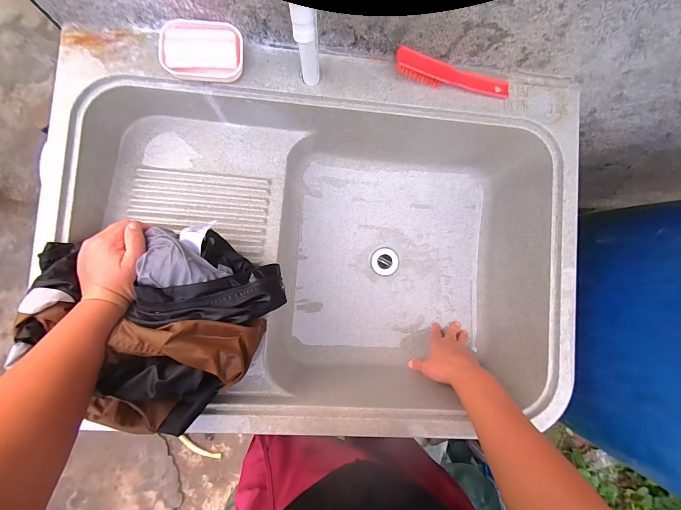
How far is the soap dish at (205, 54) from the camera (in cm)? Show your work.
Edges: (157, 50), (243, 50)
Real size across the view ≈ 12.0 cm
Size in pixels = 243 - 157 = 86 px
Focal length ≈ 290 px
Depth = focal length · real size / size in pixels = 290 · 12.0 / 86 = 40.5 cm
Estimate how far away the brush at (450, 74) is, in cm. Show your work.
Edges: (396, 58), (508, 97)
Real size across the view ≈ 18.1 cm
Size in pixels = √((508 - 396)² + (97 - 58)²) = 119 px
Depth = focal length · real size / size in pixels = 290 · 18.1 / 119 = 44.1 cm
